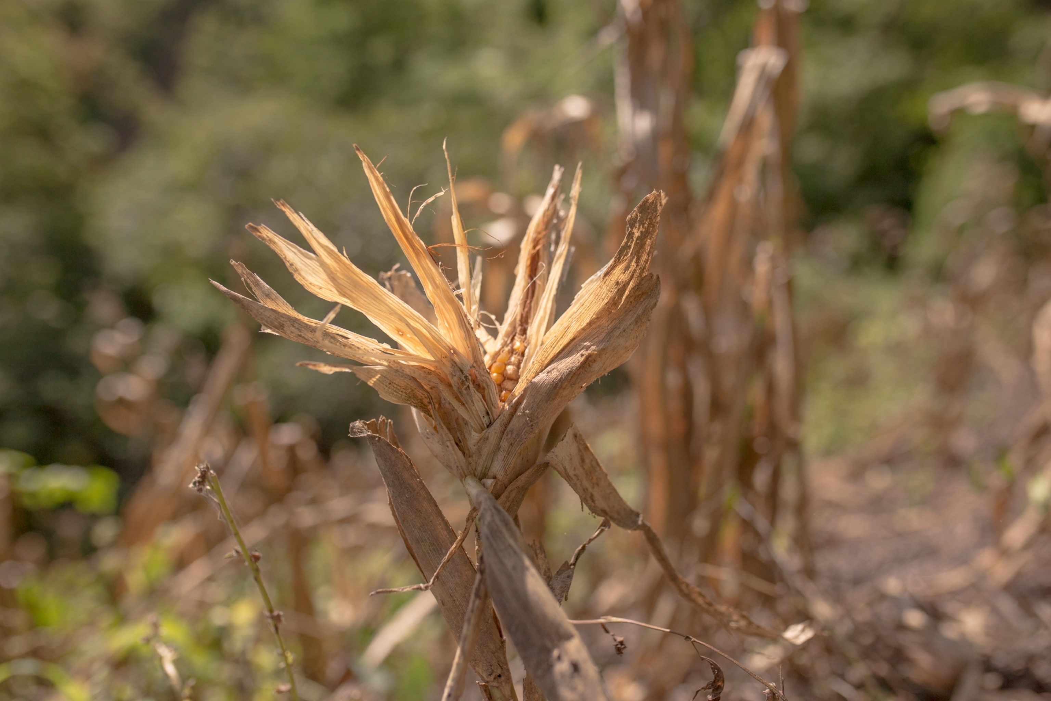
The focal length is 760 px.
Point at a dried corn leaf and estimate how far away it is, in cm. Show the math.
Location: (584, 342)
Edge pixels: (494, 491), (662, 196)
Size in the image = sqrt((662 - 494)^2 + (491 - 196)^2) = 339 px
Actual size: about 17.5 cm
Depth = focal length * actual size / size in the image = 760 * 17.5 / 339 = 39.2 cm
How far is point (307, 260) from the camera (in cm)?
40.4
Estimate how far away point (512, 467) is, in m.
0.396
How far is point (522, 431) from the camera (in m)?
0.391
